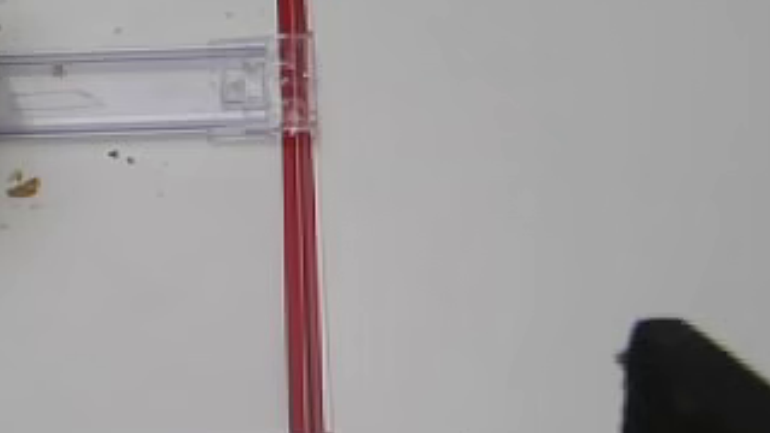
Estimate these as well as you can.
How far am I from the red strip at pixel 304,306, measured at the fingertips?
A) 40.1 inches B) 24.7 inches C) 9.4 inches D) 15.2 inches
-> C
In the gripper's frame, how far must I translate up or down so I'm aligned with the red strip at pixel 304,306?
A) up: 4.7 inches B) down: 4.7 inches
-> B
